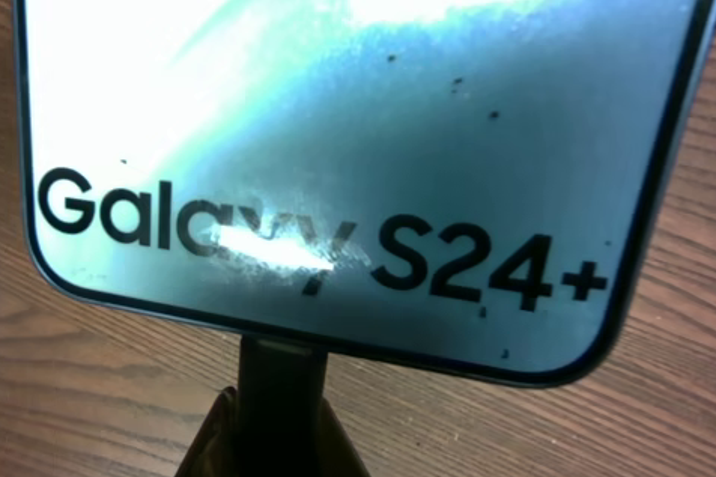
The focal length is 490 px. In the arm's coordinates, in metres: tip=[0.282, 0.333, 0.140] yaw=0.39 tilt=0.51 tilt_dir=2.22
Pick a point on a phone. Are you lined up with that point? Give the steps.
Phone: at (348, 158)
Spot straight below the gripper: (333, 332)
Gap right in the image ≈ 0.013 m
Gap up in the image ≈ 0.042 m
Image right, in the arm's axes = (cos(yaw), sin(yaw)) = (cos(0.39), sin(0.39)) = (0.925, 0.380)
Image up, in the arm's axes = (-sin(yaw), cos(yaw)) = (-0.380, 0.925)
Move = gap right × image right + gap up × image up = 0.013 × (0.925, 0.380) + 0.042 × (-0.380, 0.925) = (-0.004, 0.044) m
Goal = tip + move = (0.282, 0.333) + (-0.004, 0.044) = (0.278, 0.377) m
Distance to move = √((-0.004)² + 0.044²) = 0.044 m
Lined up (within 0.02 m)? 0.044 ≥ 0.02, so no
